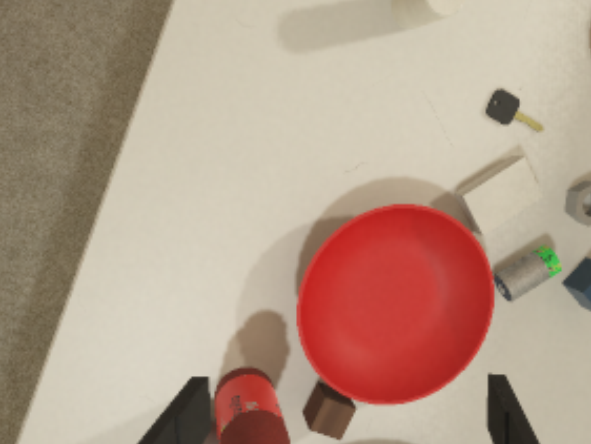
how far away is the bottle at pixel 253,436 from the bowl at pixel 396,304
0.159 m

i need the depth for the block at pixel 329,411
0.476 m

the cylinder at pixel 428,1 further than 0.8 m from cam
No

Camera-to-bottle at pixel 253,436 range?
0.398 m

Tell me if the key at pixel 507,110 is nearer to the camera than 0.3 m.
No

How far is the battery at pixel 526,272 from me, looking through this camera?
0.490 m

